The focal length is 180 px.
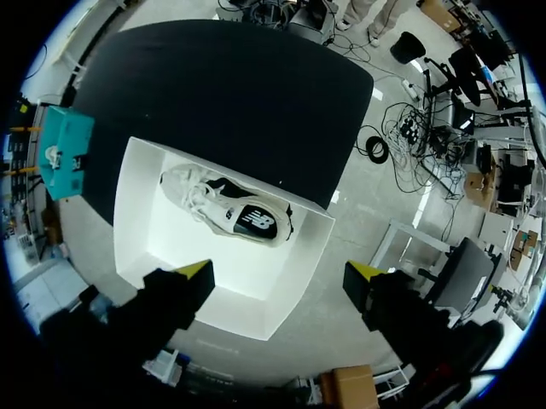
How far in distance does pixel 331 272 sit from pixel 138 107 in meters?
1.509

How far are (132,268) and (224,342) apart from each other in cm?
178.7

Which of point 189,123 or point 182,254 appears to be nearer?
point 189,123

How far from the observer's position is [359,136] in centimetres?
112.7

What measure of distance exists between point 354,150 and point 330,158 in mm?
908

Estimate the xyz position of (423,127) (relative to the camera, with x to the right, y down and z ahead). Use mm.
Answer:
(1285, -642, 1081)

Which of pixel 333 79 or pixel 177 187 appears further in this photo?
pixel 333 79

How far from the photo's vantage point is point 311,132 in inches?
14.62

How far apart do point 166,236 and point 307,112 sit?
451 millimetres

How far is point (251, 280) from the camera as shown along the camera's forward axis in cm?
41.9

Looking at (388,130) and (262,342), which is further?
(262,342)

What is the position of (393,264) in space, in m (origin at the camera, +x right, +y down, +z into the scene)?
(1.042, 0.572, 1.284)

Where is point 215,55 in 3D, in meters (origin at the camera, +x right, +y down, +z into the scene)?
(-0.156, -0.369, 0.326)

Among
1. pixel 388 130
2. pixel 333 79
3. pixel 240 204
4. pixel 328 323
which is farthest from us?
pixel 328 323

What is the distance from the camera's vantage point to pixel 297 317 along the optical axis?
137.4 centimetres

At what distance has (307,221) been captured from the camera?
376 mm

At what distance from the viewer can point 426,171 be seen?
1.174 m

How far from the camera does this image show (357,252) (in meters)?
1.281

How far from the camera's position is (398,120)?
3.581ft

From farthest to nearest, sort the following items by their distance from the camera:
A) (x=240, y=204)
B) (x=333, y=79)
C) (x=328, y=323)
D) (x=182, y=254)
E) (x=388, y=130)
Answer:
(x=328, y=323) → (x=388, y=130) → (x=182, y=254) → (x=333, y=79) → (x=240, y=204)

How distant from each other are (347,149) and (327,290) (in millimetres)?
1314

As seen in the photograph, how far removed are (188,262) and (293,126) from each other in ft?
1.362

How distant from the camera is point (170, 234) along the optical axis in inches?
15.28
